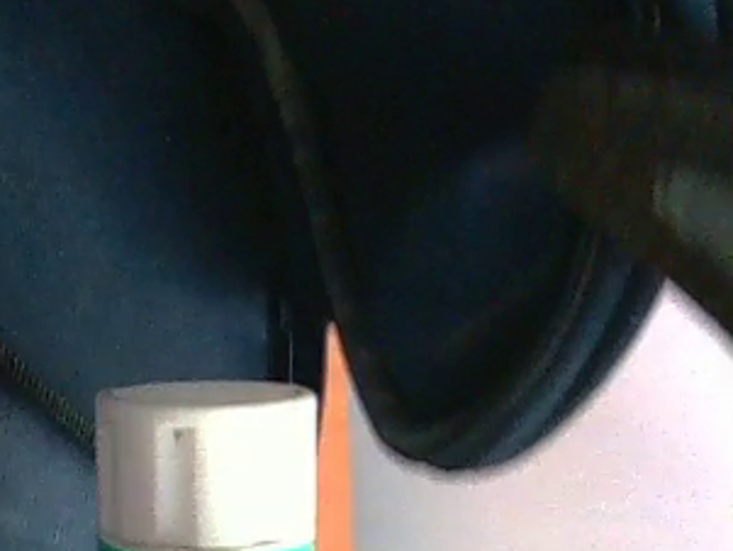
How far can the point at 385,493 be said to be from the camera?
65.7cm

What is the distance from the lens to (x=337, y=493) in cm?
58.3

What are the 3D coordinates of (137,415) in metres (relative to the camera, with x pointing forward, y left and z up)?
(0.078, 0.019, -0.012)

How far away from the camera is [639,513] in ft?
2.00

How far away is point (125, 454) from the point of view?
0.08 metres

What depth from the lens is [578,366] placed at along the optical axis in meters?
0.13

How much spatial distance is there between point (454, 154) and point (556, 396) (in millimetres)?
37

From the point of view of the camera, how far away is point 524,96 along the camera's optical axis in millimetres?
120

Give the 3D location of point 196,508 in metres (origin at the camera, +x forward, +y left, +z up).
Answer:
(0.077, 0.014, -0.019)

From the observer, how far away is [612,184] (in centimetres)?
10.6

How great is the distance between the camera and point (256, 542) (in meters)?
0.08

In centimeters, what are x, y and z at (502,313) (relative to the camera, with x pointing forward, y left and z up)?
(14.4, -1.9, -0.6)

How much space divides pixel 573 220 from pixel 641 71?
0.095 feet

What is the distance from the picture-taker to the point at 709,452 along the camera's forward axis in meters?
0.60
